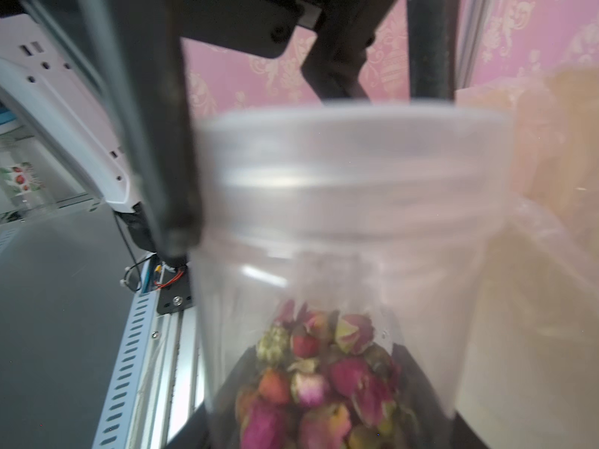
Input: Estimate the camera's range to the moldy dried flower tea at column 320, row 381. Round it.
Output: ~5cm
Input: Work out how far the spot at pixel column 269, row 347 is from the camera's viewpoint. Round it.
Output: ~6cm
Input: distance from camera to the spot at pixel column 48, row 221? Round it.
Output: ~67cm
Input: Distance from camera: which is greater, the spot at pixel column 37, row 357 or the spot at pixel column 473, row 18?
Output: The spot at pixel column 473, row 18
